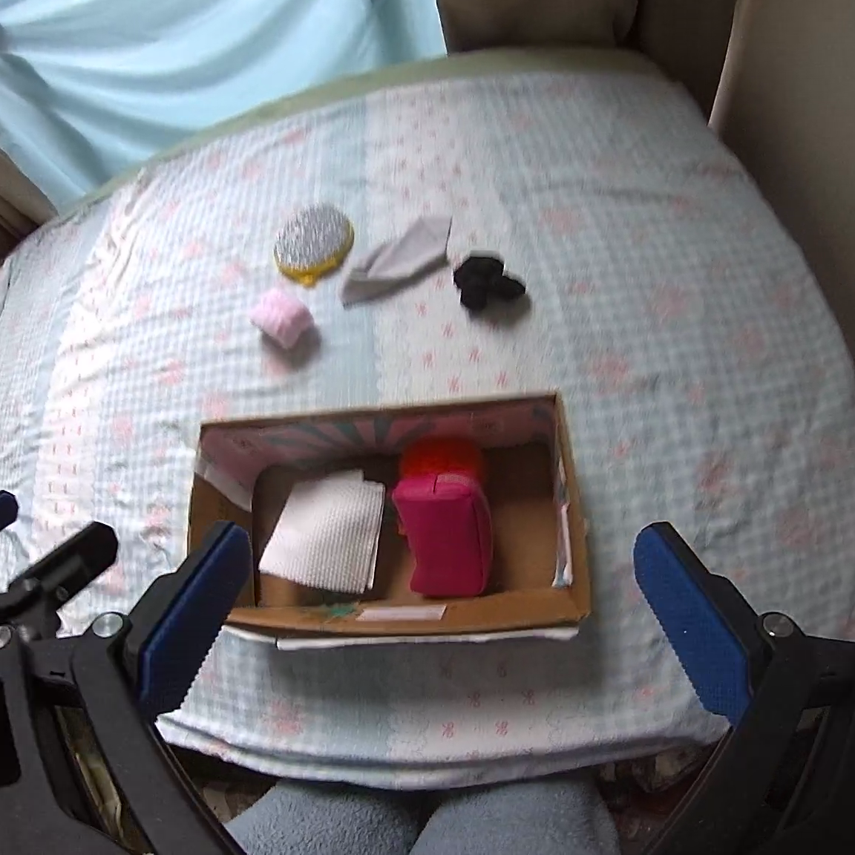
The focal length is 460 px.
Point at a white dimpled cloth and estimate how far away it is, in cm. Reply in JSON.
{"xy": [324, 538], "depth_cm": 35.9}
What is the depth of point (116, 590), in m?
0.418
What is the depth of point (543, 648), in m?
0.336
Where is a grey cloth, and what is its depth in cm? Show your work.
Location: (407, 257)
Edges: (340, 293), (450, 229)
Size in the image = √((450 - 340)² + (293 - 229)²) = 127 px
Physical size ≈ 14.7 cm
Depth = focal length × physical size / size in the image = 460 × 14.7 / 127 = 53.2 cm
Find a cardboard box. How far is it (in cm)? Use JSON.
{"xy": [250, 464], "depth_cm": 41.7}
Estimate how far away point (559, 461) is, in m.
0.323
